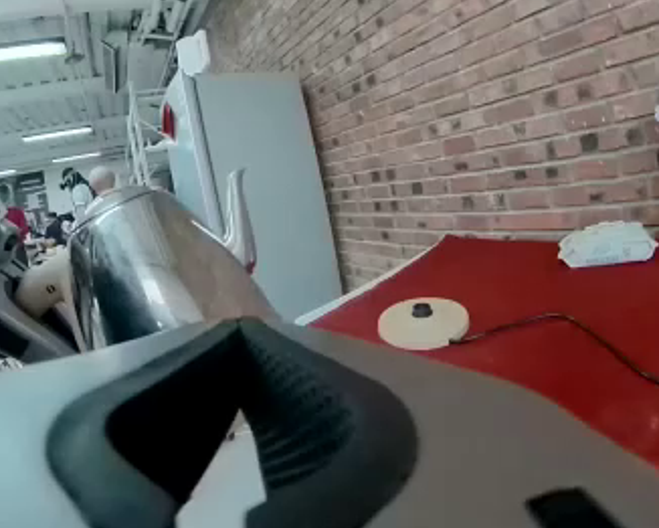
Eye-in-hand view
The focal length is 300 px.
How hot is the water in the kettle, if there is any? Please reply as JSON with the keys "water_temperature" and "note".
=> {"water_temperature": null, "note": "The photo can't show the temperature, or whether there is any water inside."}
please estimate depth for pixel (405, 314)
Measure in cm. Answer in JSON.
=> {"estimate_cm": 60.4}
I'm trying to tell which is farther from the camera, the kettle at (146, 257) or pixel (374, 88). Answer in JSON.
=> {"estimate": "pixel (374, 88)"}
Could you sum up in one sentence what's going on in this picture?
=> A shiny metal kettle with a thin spout is seen past a grey and black gripper, near a brick wall and a red surface with a round pale base and its cord on it.
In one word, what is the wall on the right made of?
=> Brick
Need depth of pixel (164, 205) from the camera. Measure in cm. Answer in JSON.
=> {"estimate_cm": 20.5}
